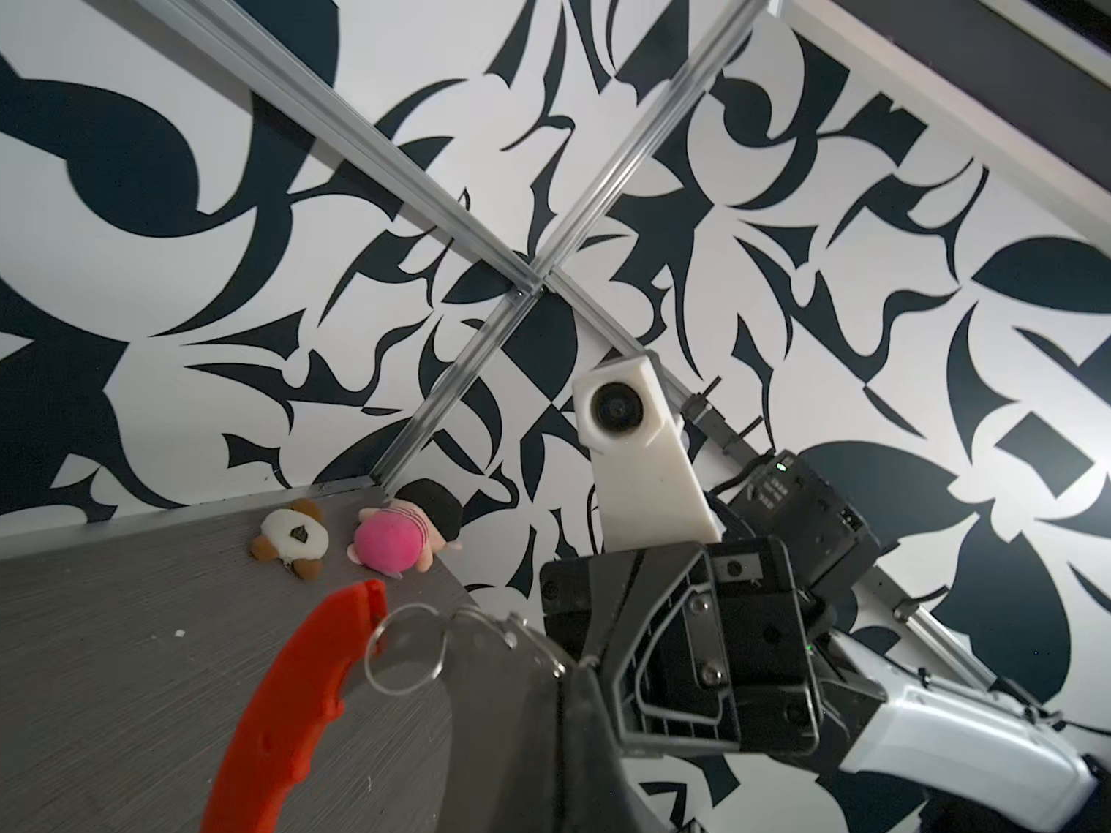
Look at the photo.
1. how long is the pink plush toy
Estimated 6.8 inches.
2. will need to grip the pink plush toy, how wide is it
Approximately 4.2 inches.
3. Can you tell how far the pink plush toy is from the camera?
Close to 26.5 inches.
